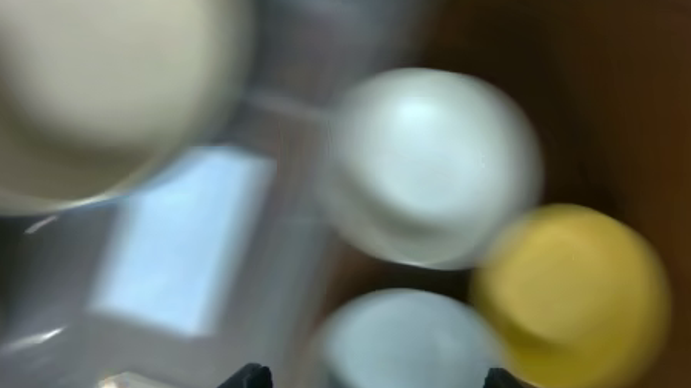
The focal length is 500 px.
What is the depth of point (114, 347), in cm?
32.5
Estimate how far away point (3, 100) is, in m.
0.286
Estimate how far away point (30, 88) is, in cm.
29.1
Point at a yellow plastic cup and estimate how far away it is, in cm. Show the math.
Pixel: (568, 287)
Opposite edges: (527, 215), (627, 385)
Size in pixels = √((627 − 527)² + (385 − 215)²) = 197 px
True size ≈ 15.3 cm
Distance from the camera = focal length × true size / size in pixels = 500 × 15.3 / 197 = 38.8 cm
